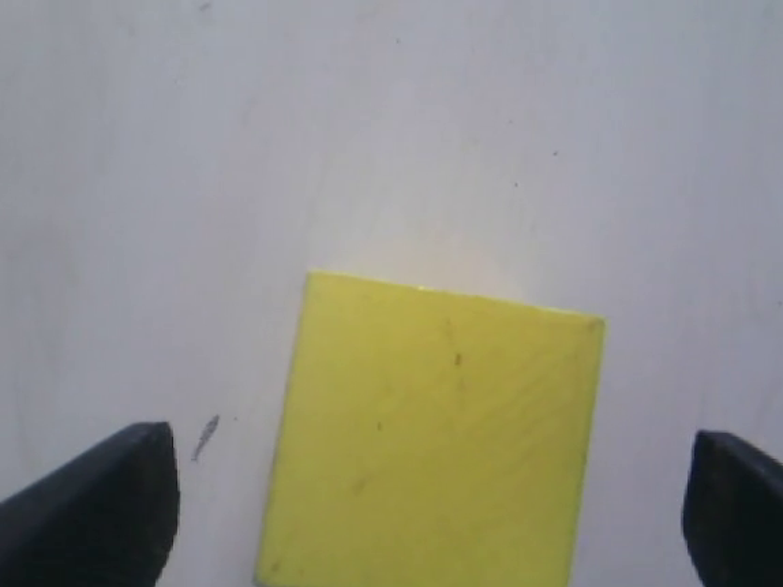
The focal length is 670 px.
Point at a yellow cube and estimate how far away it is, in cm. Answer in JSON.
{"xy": [429, 470], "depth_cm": 12.5}
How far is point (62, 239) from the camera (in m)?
0.18
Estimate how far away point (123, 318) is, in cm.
18.1
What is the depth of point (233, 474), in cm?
18.3
